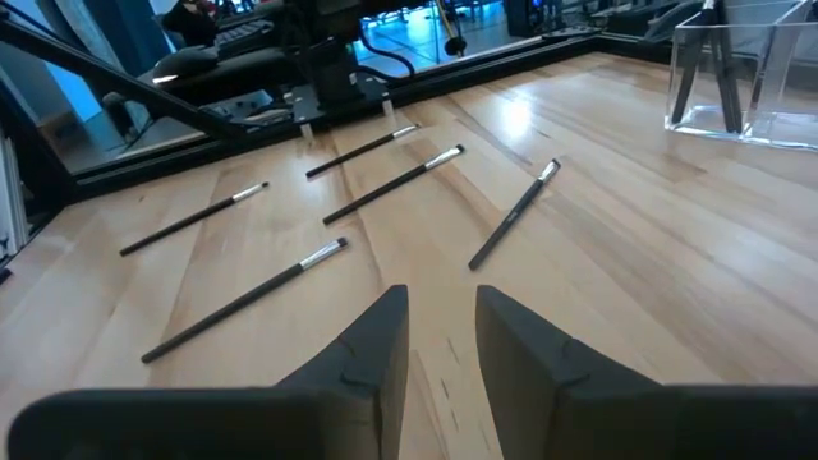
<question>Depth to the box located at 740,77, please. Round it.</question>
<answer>27 cm</answer>
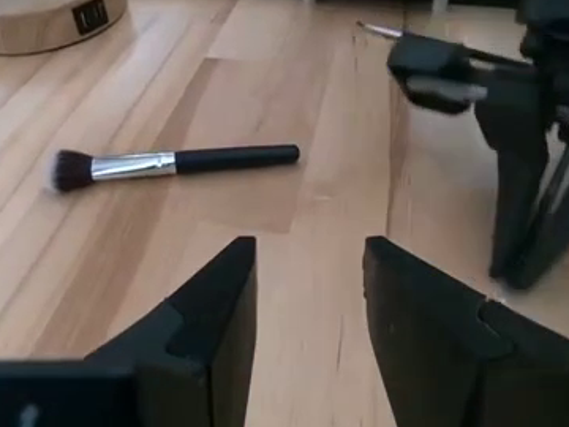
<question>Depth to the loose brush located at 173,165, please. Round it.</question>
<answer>28 cm</answer>
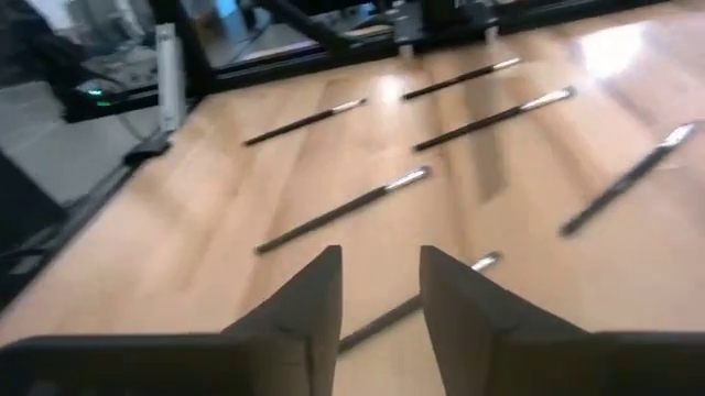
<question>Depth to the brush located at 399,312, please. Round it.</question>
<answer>19 cm</answer>
